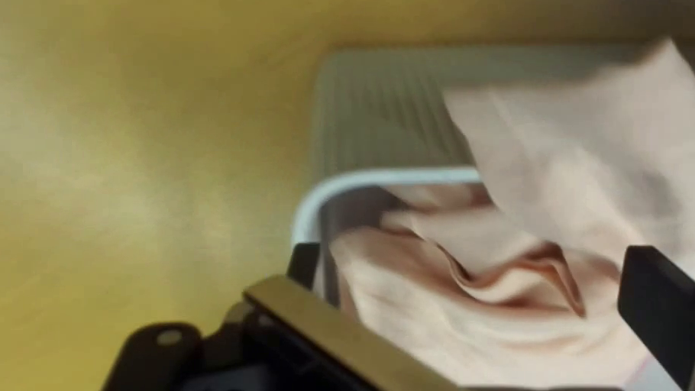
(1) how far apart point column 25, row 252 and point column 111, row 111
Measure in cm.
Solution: Approximately 13.5 centimeters.
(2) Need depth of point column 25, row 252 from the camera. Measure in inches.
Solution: 15.7 inches from the camera.
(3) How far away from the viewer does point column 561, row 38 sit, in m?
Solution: Looks like 0.326 meters.
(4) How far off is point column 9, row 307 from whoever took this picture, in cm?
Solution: Around 42.7 centimeters.
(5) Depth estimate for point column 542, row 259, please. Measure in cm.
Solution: It's 25.3 centimeters away.
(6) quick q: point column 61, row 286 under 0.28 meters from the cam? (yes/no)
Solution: No
